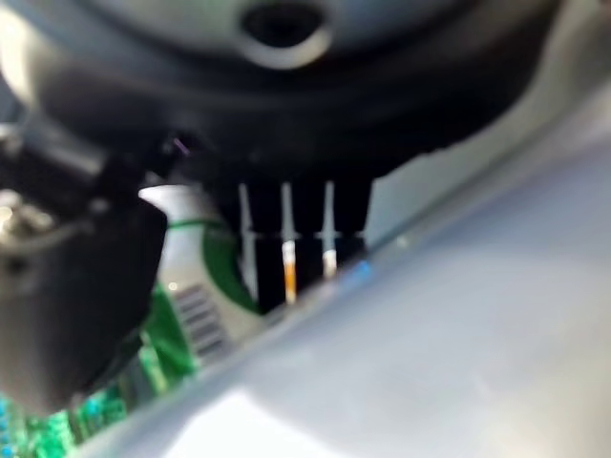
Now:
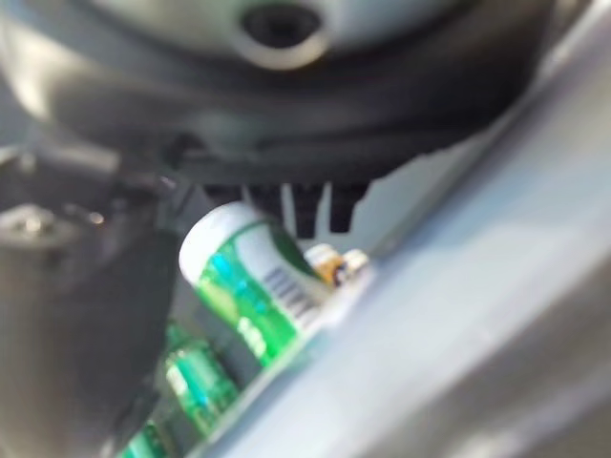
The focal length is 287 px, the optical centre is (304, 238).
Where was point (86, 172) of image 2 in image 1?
moved
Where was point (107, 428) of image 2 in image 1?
on the gripper
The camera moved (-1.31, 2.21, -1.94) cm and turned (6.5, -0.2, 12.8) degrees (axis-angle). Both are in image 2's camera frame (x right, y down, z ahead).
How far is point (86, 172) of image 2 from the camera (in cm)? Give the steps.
Same point in image 1: it moved, so can't triangulate
Depth by eye ≈ 6.0 cm
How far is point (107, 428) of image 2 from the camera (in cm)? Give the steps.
Same point in image 1: it moves with the camera, so can't triangulate
Depth by eye ≈ 7.6 cm
